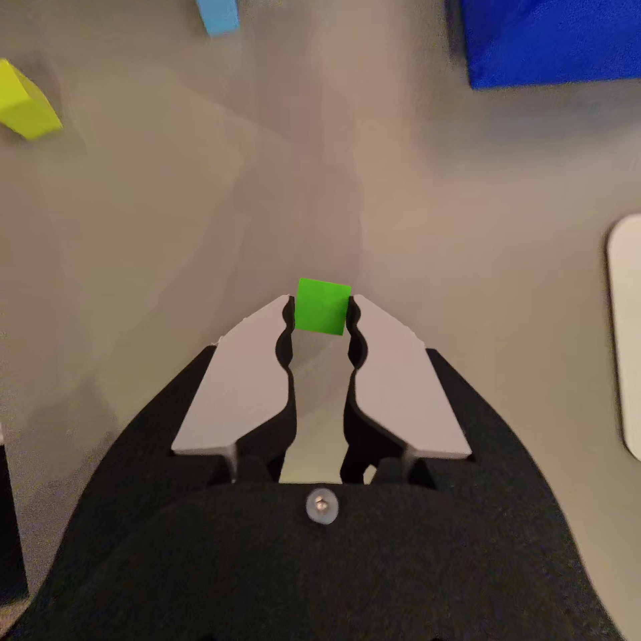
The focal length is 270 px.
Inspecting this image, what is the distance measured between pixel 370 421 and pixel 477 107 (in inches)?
11.11

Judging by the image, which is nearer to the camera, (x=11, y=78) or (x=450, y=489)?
(x=450, y=489)

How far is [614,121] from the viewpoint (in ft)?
0.78

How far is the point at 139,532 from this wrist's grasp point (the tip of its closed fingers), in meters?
0.11

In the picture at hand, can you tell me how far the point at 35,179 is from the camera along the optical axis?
190 millimetres

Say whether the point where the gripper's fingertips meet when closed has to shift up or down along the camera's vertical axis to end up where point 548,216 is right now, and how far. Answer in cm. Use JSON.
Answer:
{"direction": "up", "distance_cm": 8.0}

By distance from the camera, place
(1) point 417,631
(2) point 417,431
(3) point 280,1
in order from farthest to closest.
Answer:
(3) point 280,1, (2) point 417,431, (1) point 417,631

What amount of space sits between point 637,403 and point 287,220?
13.76 inches

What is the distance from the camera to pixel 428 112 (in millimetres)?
220

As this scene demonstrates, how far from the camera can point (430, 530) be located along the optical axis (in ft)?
0.15

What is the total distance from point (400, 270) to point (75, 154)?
0.26 meters

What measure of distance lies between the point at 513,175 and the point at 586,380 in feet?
0.63

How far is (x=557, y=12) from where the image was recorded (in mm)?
159

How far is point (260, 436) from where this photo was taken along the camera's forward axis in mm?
66

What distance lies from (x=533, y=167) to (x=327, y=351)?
0.24 metres

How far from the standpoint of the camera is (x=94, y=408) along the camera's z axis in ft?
0.65

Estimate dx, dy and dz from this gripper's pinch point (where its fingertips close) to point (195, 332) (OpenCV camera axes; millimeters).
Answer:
(-96, 20, 62)

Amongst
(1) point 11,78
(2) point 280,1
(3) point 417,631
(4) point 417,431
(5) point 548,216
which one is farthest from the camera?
(5) point 548,216

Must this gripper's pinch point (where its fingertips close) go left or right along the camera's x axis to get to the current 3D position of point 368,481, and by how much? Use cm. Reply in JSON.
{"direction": "right", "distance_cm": 3.9}

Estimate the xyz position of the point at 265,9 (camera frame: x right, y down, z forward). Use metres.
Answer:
(-0.042, -0.236, 0.204)

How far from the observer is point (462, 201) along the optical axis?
0.740 ft

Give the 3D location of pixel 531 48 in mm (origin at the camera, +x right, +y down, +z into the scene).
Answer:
(146, -188, 186)

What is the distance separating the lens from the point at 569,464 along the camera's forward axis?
0.794 ft

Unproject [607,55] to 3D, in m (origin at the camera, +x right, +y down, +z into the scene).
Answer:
(0.217, -0.201, 0.203)

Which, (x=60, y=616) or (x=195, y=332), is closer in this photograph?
(x=60, y=616)

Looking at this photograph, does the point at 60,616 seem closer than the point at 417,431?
Yes

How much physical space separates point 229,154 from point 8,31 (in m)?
0.16
